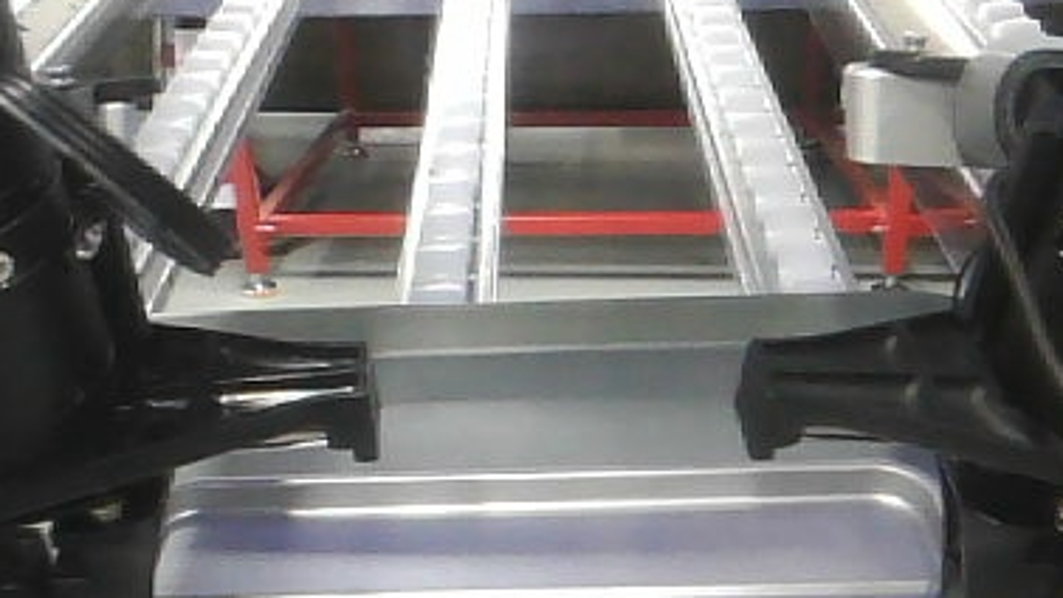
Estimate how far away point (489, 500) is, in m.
0.416
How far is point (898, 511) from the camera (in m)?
0.406
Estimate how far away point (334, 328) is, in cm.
49.8
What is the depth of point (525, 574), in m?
0.389
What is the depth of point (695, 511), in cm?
41.3
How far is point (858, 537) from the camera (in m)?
0.397
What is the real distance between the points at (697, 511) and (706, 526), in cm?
0.9
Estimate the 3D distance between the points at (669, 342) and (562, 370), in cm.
4.1
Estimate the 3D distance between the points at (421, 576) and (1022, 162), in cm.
19.2
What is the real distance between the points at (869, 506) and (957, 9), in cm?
59.9
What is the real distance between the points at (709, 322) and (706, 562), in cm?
13.1
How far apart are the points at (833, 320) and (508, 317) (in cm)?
11.5
